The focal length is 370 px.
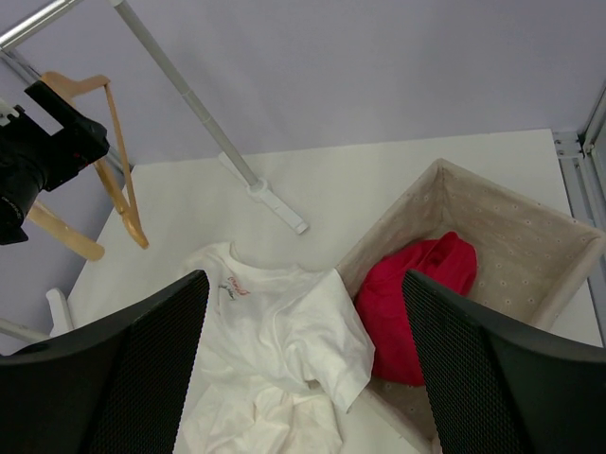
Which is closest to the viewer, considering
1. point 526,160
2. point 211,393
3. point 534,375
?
point 534,375

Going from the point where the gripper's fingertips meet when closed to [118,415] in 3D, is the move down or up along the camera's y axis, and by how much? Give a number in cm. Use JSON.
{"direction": "down", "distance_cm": 2.2}

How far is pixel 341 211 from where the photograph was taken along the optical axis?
31.87 inches

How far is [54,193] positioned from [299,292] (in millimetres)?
735

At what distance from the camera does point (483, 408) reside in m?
0.084

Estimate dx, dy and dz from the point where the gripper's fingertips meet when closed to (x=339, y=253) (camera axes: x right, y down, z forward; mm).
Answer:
(68, 27, 606)

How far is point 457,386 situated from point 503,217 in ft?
1.773

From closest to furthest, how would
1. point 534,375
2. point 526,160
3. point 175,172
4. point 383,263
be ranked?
point 534,375
point 383,263
point 526,160
point 175,172

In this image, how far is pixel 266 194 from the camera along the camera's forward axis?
87.4cm

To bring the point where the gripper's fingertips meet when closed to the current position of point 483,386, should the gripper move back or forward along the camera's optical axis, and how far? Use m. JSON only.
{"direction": "back", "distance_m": 0.065}

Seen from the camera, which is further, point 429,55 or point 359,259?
point 429,55

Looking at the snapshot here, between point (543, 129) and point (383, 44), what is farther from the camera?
point (543, 129)

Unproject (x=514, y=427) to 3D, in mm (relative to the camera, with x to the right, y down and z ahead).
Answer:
(40, 38, 71)

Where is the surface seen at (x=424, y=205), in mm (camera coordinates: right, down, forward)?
(196, -42, 615)

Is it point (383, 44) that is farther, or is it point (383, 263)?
point (383, 44)

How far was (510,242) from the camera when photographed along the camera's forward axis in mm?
602

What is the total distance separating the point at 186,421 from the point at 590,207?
0.839 meters

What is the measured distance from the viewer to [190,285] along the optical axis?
132 mm

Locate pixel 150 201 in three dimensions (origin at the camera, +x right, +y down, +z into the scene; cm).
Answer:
(-43.1, -8.0, 101.7)

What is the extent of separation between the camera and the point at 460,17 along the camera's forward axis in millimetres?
613

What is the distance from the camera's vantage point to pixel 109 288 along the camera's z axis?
2.917 ft

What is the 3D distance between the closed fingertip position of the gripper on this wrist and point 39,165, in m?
0.389

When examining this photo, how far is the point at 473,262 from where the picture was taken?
628 millimetres

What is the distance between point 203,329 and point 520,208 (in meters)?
0.568

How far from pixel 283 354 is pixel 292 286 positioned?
0.712 feet

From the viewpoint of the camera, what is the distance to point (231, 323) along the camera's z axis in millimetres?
643

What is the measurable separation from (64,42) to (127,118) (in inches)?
8.40
